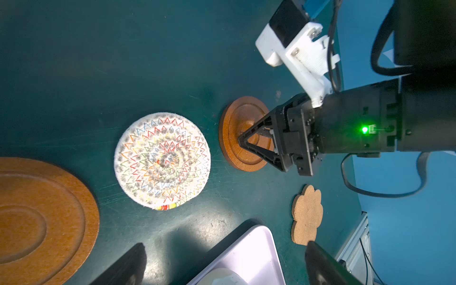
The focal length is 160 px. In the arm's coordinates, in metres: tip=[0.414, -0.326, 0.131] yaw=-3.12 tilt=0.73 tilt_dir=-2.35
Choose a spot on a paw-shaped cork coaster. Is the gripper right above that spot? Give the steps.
Paw-shaped cork coaster: at (306, 208)
Where the gripper would land: (172, 206)
Offset right in the picture ≈ 0.284 m
Offset up in the picture ≈ -0.047 m
Picture right, in the arm's axes = (cos(yaw), sin(yaw)) = (cos(-3.12), sin(-3.12)) = (-1.000, -0.022)
Picture up, in the arm's axes = (-sin(yaw), cos(yaw)) = (0.022, -1.000)
Move = offset right × picture right + offset up × picture up = 0.284 × (-1.000, -0.022) + (-0.047) × (0.022, -1.000) = (-0.285, 0.041) m
New position = tip + move = (0.414, -0.326) + (-0.285, 0.041) = (0.129, -0.285) m
Distance to move = √((-0.285)² + 0.041²) = 0.288 m
Lined up (within 0.02 m)? 0.288 ≥ 0.02, so no
